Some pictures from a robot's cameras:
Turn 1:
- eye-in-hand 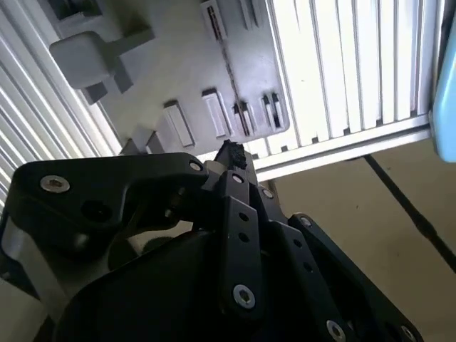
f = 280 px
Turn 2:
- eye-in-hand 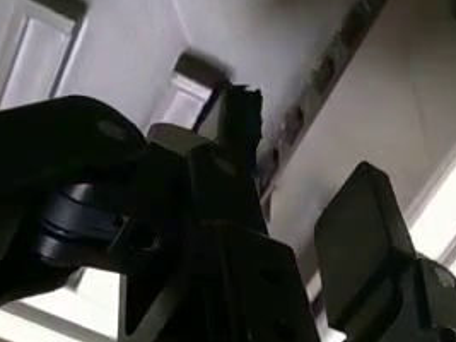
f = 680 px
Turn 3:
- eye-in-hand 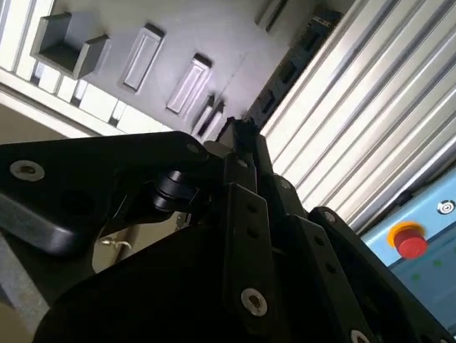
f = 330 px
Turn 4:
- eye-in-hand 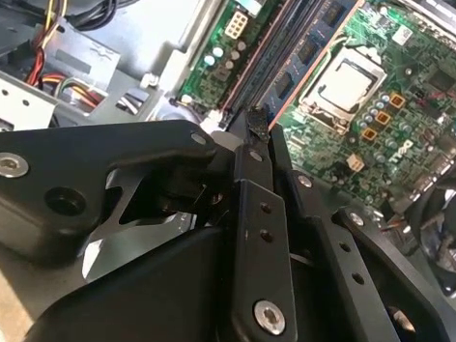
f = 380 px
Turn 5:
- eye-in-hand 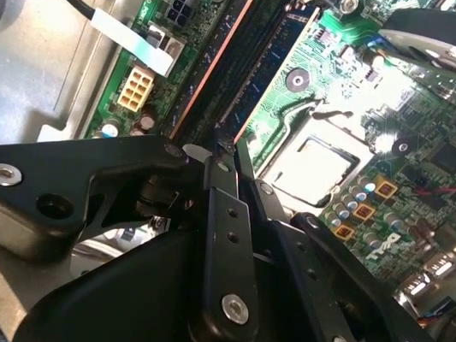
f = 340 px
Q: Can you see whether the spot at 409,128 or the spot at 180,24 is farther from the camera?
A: spot at 409,128
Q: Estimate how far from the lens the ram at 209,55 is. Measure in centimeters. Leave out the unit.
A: 14.1
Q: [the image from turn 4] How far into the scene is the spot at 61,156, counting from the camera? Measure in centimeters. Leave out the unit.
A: 8.0
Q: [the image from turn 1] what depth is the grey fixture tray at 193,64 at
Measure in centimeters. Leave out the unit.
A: 30.4
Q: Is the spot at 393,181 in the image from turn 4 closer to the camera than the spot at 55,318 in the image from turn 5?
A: No
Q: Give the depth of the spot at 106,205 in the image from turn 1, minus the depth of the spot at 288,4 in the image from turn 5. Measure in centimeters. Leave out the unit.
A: -7.0
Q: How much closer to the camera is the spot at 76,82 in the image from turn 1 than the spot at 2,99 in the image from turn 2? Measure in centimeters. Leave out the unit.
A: 3.0
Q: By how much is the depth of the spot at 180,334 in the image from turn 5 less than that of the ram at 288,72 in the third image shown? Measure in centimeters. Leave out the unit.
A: 8.5
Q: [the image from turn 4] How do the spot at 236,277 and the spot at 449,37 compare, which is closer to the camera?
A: spot at 236,277
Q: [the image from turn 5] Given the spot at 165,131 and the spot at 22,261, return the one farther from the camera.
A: spot at 165,131
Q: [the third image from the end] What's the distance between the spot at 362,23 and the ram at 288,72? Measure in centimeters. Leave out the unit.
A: 17.2
